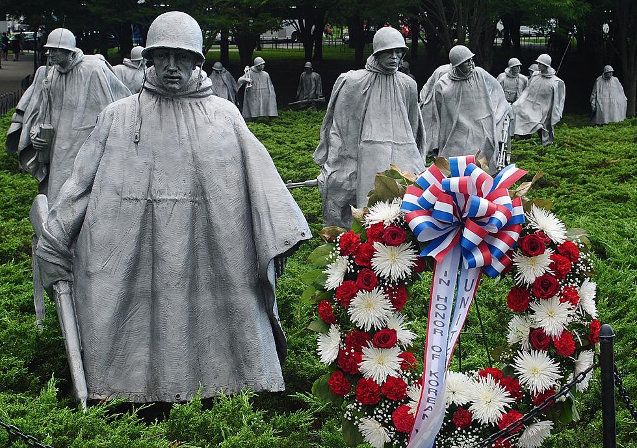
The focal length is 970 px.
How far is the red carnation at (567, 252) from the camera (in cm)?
463.7
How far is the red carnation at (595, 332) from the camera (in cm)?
473.0
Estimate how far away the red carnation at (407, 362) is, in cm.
482.0
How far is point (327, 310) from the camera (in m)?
4.863
